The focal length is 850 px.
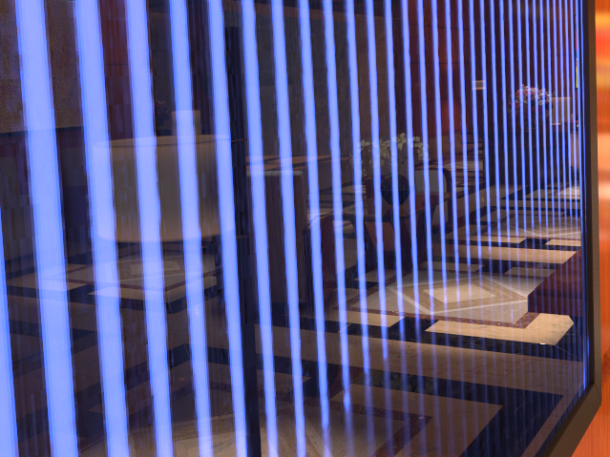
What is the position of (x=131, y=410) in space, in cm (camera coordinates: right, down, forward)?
(-6, 7, 33)

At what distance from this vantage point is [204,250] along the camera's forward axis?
36 cm

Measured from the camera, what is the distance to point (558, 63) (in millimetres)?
861

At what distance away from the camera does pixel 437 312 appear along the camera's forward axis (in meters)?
0.59

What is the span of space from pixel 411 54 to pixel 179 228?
0.25 m

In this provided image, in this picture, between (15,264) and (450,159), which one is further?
(450,159)

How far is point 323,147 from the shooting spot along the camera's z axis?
44 centimetres

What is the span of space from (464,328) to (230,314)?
30 cm

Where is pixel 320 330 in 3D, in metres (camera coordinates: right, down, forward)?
(0.01, 0.05, 0.45)

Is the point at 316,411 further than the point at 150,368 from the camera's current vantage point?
Yes

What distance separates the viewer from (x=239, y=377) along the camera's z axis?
389mm

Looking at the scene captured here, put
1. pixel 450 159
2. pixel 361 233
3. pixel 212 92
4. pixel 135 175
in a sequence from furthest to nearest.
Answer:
pixel 450 159
pixel 361 233
pixel 212 92
pixel 135 175

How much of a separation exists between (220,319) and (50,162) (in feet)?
0.38

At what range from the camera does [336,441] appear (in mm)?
472

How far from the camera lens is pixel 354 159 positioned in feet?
1.56

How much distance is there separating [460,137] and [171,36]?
0.33 meters

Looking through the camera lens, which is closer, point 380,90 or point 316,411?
point 316,411

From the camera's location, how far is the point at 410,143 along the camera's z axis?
1.78ft

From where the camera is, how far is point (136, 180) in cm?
32

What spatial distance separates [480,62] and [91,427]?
0.45 metres

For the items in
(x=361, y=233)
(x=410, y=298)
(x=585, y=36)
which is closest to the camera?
(x=361, y=233)

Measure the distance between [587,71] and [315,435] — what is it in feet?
2.18

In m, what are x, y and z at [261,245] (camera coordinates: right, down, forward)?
(-0.02, 0.01, 0.40)
